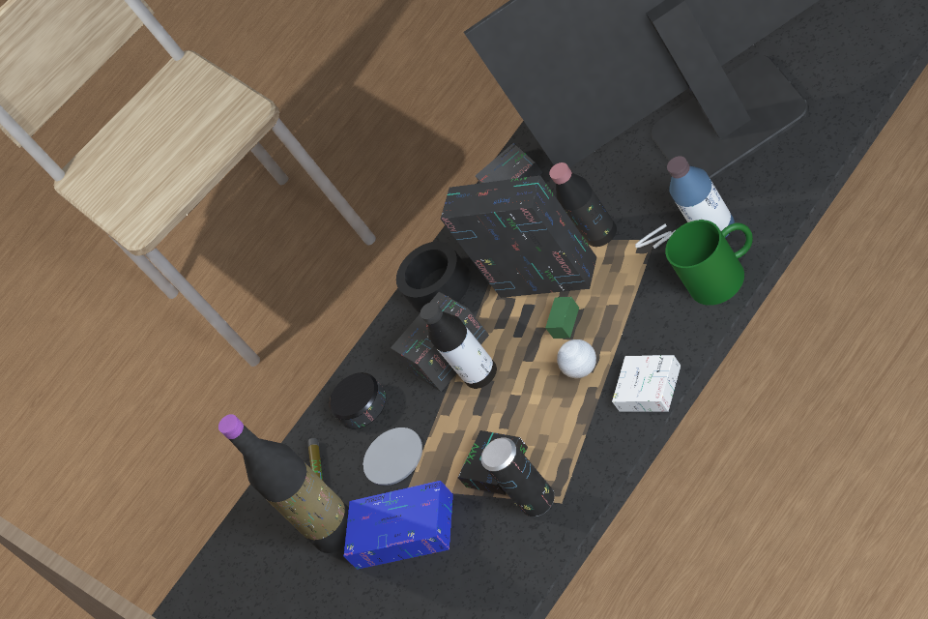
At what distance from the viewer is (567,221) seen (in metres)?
2.991

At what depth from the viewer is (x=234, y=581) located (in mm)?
3026

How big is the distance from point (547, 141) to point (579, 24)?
0.199 m

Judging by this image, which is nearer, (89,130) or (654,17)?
(654,17)

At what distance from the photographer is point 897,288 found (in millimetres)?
3836

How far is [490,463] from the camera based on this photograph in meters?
2.747

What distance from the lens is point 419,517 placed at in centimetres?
287.6

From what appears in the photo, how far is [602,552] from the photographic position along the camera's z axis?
379.6cm

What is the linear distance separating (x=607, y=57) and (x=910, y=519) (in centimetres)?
110.4

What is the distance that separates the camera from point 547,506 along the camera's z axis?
2.820 metres

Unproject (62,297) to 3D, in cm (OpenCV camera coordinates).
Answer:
(-99.3, -3.0, 500.2)

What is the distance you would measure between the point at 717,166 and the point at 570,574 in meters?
0.683

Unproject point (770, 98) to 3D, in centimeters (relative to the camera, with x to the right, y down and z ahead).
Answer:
(46.7, -32.2, 307.9)

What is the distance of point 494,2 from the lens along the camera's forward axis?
16.047ft

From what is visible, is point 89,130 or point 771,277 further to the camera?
point 89,130

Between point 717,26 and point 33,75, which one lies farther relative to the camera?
point 33,75

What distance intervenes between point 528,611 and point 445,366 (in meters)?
0.454
